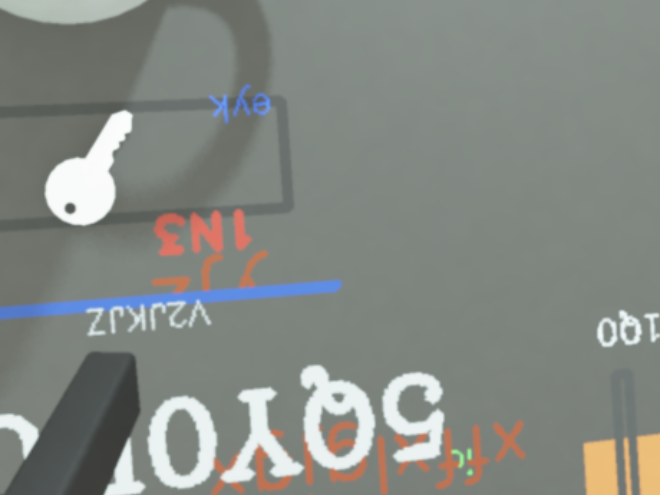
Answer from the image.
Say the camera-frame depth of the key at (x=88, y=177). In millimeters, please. About 279mm
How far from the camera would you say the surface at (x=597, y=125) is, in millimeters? About 308mm
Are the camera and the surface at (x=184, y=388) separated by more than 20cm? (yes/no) Yes
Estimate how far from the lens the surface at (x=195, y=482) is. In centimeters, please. About 28.9cm
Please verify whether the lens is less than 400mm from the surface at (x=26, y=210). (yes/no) Yes
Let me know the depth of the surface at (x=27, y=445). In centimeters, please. About 28.1cm
